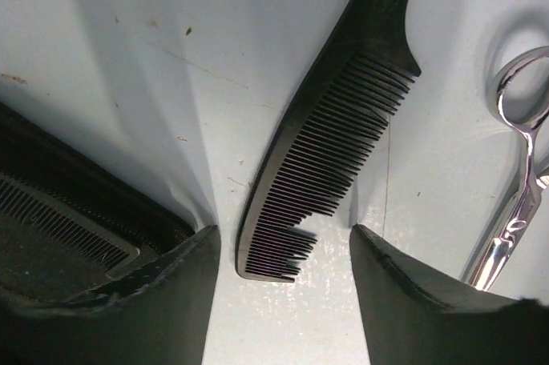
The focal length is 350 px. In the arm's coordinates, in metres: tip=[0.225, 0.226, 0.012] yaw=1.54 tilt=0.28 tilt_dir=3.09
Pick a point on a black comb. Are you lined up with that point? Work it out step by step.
Black comb: pixel (353, 90)
Where the gripper would land: (285, 230)
Gap right in the picture ≈ 0.023 m
Gap up in the picture ≈ 0.062 m
Picture right, in the arm's axes = (cos(yaw), sin(yaw)) = (cos(1.54), sin(1.54)) = (0.031, 1.000)
Picture up, in the arm's axes = (-sin(yaw), cos(yaw)) = (-1.000, 0.031)
Move = gap right × picture right + gap up × picture up = 0.023 × (0.031, 1.000) + 0.062 × (-1.000, 0.031) = (-0.061, 0.025) m
Goal = tip + move = (0.225, 0.226) + (-0.061, 0.025) = (0.164, 0.251) m
Distance to move = √((-0.061)² + 0.025²) = 0.066 m
Lined up (within 0.02 m)? 0.066 ≥ 0.02, so no
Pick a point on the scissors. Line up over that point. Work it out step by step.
Scissors: pixel (506, 228)
Where the gripper would land: (285, 230)
Gap right in the picture ≈ 0.102 m
Gap up in the picture ≈ -0.004 m
Picture right, in the arm's axes = (cos(yaw), sin(yaw)) = (cos(1.54), sin(1.54)) = (0.031, 1.000)
Picture up, in the arm's axes = (-sin(yaw), cos(yaw)) = (-1.000, 0.031)
Move = gap right × picture right + gap up × picture up = 0.102 × (0.031, 1.000) + (-0.004) × (-1.000, 0.031) = (0.007, 0.102) m
Goal = tip + move = (0.225, 0.226) + (0.007, 0.102) = (0.232, 0.328) m
Distance to move = √(0.007² + 0.102²) = 0.102 m
Already lined up (within 0.02 m)? 0.102 ≥ 0.02, so no
